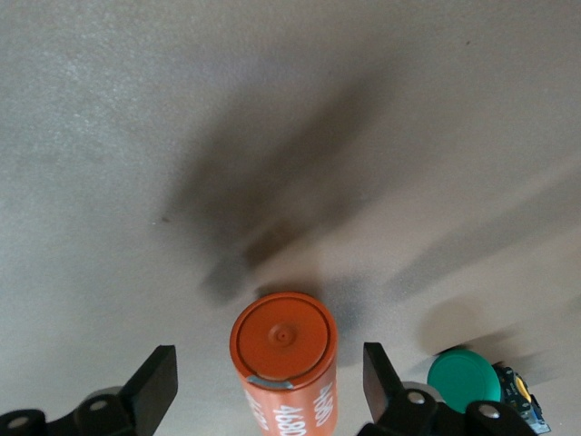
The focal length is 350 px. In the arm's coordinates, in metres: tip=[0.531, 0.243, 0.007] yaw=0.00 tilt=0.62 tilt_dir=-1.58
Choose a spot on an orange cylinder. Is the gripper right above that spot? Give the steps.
Orange cylinder: at (283, 350)
Where the gripper would land: (271, 355)
Offset right in the image ≈ 0.007 m
Offset up in the image ≈ 0.021 m
Image right, in the arm's axes = (cos(yaw), sin(yaw)) = (cos(0.00), sin(0.00)) = (1.000, 0.000)
Image up, in the arm's axes = (-sin(yaw), cos(yaw)) = (0.000, 1.000)
Move = offset right × image right + offset up × image up = 0.007 × (1.000, 0.000) + 0.021 × (0.000, 1.000) = (0.007, 0.021) m
Goal = tip + move = (0.531, 0.243) + (0.007, 0.021) = (0.538, 0.264) m
Length of the move = √(0.007² + 0.021²) = 0.022 m
Lined up (within 0.02 m)? 0.022 ≥ 0.02, so no
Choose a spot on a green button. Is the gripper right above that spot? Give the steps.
Green button: at (464, 387)
Where the gripper would land: (271, 355)
Offset right in the image ≈ 0.100 m
Offset up in the image ≈ -0.034 m
Image right, in the arm's axes = (cos(yaw), sin(yaw)) = (cos(0.00), sin(0.00)) = (1.000, 0.000)
Image up, in the arm's axes = (-sin(yaw), cos(yaw)) = (0.000, 1.000)
Move = offset right × image right + offset up × image up = 0.100 × (1.000, 0.000) + (-0.034) × (0.000, 1.000) = (0.100, -0.034) m
Goal = tip + move = (0.531, 0.243) + (0.100, -0.034) = (0.631, 0.209) m
Length of the move = √(0.100² + (-0.034)²) = 0.106 m
Lined up (within 0.02 m)? 0.106 ≥ 0.02, so no
